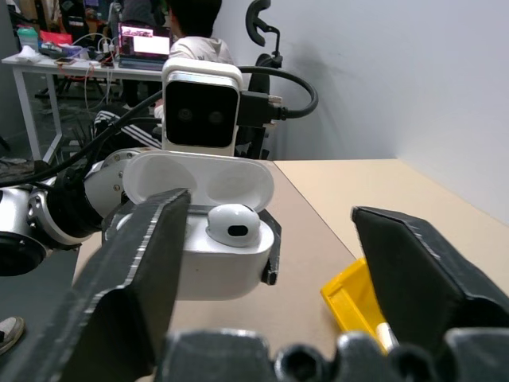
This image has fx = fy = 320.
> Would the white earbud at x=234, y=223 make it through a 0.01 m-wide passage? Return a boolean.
False
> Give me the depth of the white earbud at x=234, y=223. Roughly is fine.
5 in
